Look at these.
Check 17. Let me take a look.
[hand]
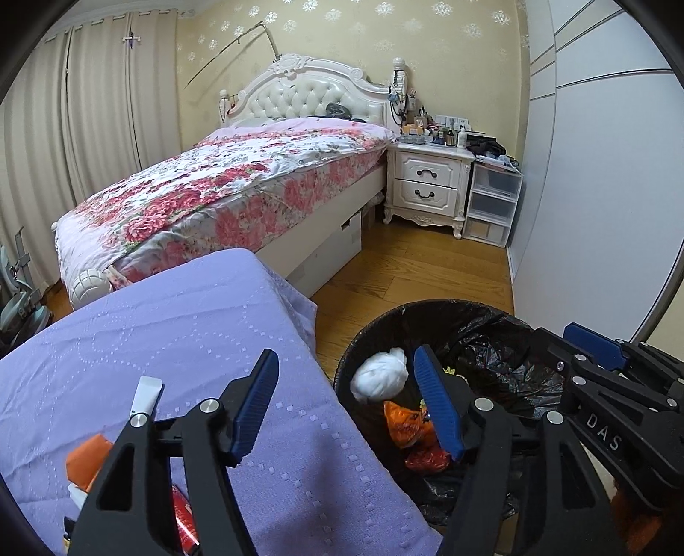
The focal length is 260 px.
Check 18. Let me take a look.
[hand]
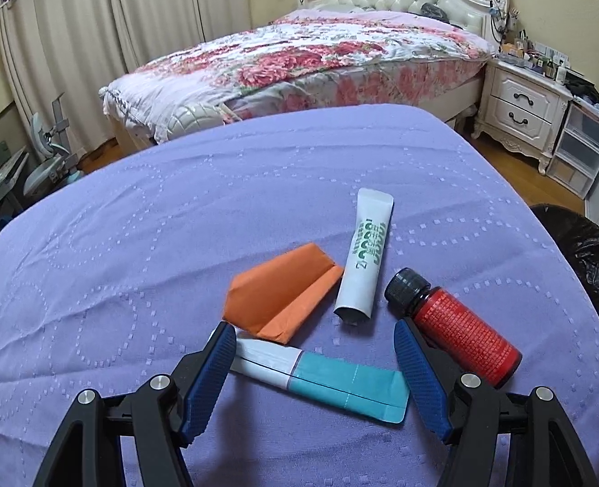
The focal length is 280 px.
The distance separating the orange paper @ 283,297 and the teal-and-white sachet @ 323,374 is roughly 41 mm.
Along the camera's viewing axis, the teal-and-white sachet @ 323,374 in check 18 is 104 mm out.
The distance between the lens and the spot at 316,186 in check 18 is 197 mm.
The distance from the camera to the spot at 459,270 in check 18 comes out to 135 mm.
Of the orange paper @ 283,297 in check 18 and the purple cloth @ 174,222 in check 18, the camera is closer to the orange paper.
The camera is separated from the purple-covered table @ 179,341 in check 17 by 189 mm.
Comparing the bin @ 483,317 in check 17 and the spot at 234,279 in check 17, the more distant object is the bin @ 483,317 in check 17.
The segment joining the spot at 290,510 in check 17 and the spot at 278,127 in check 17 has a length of 1967 mm.
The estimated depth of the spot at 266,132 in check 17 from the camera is 1564 mm.
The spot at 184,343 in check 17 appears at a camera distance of 187 mm.
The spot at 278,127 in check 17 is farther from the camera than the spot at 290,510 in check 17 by 1461 mm.
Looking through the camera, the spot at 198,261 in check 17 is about 292 mm away.
